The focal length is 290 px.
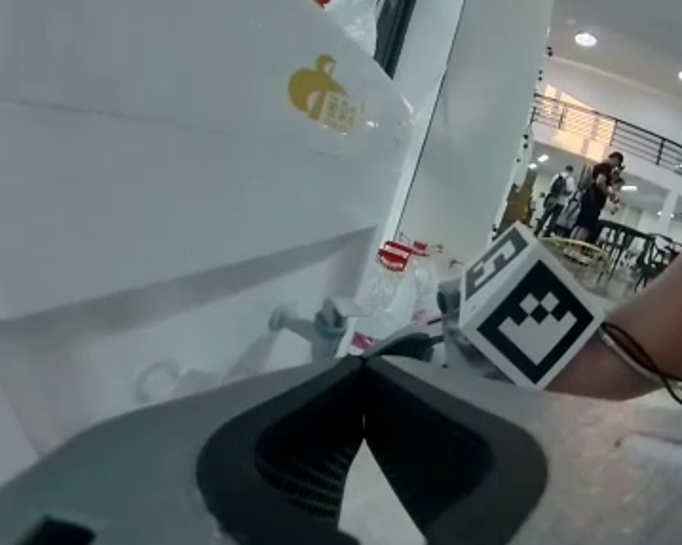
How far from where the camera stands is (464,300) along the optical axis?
16.1cm

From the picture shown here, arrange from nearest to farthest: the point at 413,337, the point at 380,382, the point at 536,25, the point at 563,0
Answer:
the point at 380,382
the point at 413,337
the point at 536,25
the point at 563,0

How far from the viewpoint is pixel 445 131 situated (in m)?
1.154

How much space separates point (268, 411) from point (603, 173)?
4.648 m

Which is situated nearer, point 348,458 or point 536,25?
point 348,458

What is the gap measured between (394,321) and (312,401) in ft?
2.965

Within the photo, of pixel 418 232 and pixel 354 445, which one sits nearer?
pixel 354 445

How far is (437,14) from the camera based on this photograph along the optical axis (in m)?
0.990

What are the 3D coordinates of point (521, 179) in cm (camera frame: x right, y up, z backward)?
(221.9, 108.6, -300.1)

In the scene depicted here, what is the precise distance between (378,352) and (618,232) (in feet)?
15.100

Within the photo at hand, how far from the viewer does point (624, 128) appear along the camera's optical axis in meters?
3.409

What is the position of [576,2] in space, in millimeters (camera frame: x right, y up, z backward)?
(2198, 2420, -1421)

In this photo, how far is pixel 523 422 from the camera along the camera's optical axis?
0.057m

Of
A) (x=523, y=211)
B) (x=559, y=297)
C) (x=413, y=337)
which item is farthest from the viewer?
(x=523, y=211)

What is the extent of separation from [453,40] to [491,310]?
1469 millimetres

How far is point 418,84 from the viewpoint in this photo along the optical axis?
1.132m

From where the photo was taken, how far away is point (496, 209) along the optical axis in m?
1.154

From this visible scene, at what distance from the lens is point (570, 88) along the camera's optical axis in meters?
3.667

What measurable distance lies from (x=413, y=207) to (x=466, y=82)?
2.122ft

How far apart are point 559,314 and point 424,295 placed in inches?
40.43

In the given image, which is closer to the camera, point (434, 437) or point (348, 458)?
point (434, 437)

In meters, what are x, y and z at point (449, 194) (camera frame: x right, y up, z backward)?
(0.497, 0.350, -1.223)

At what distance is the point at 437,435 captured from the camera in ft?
0.229
